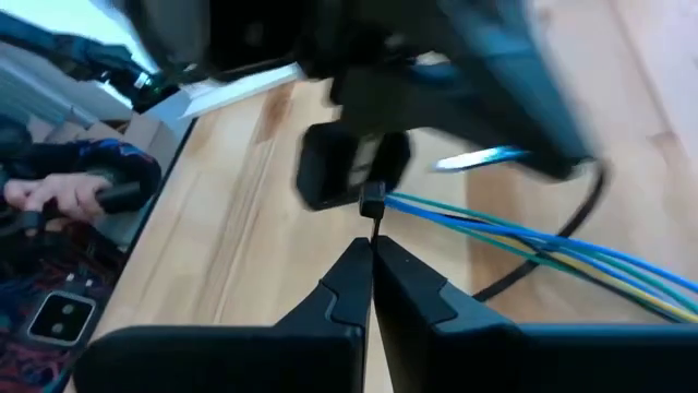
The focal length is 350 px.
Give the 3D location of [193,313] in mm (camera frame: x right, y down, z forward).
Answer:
(-131, 98, 298)

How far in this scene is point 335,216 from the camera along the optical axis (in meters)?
0.252

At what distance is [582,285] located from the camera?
14.7 cm

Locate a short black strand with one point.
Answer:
[374, 228]

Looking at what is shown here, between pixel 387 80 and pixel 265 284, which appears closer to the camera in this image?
pixel 387 80

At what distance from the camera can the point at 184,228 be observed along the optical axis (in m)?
0.373

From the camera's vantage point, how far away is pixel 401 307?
2.84 inches

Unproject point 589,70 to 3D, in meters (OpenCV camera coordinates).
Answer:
(0.132, -0.070, 0.193)

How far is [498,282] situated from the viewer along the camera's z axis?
16.7 centimetres

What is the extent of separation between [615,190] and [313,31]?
147 mm

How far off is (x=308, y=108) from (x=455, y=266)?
0.741ft

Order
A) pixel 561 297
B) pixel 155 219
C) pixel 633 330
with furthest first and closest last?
pixel 155 219, pixel 561 297, pixel 633 330

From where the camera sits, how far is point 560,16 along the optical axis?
223 mm

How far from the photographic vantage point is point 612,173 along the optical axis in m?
0.161

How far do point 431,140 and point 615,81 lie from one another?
0.334 ft

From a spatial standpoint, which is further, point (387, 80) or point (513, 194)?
point (513, 194)

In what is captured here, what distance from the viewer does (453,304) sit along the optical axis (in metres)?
0.065

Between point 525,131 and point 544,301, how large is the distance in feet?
0.320
